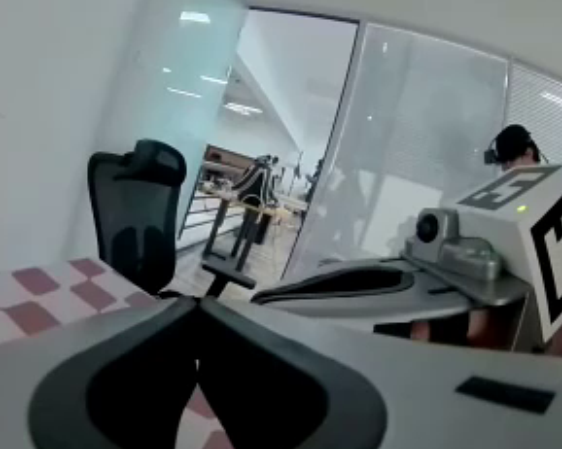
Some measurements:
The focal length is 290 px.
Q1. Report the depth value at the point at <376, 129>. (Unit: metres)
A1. 1.969 metres

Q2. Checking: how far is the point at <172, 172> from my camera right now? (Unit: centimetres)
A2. 114.2 centimetres

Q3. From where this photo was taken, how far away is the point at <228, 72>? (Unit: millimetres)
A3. 2004 millimetres

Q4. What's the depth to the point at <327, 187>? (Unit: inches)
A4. 82.3 inches

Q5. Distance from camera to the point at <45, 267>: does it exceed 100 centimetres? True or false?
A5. false

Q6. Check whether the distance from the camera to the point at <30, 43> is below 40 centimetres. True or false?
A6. false

